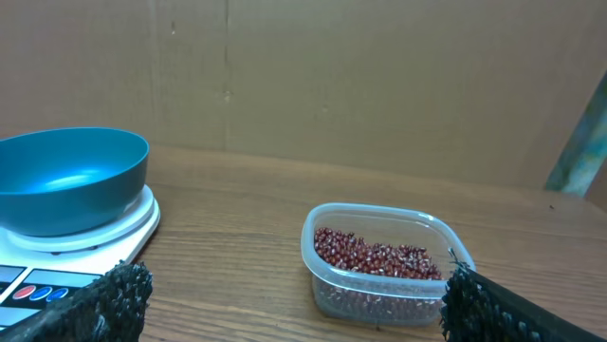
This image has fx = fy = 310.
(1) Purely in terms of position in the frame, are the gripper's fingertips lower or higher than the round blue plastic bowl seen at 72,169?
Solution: Lower
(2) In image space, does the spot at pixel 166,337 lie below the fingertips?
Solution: Yes
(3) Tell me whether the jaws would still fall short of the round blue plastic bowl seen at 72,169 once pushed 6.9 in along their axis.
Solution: Yes
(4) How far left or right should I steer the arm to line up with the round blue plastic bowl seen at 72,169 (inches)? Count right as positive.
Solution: -11.9
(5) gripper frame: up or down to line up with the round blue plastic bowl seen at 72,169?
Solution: down
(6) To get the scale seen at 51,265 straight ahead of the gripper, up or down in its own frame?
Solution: down
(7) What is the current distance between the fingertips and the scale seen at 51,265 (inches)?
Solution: 12.5
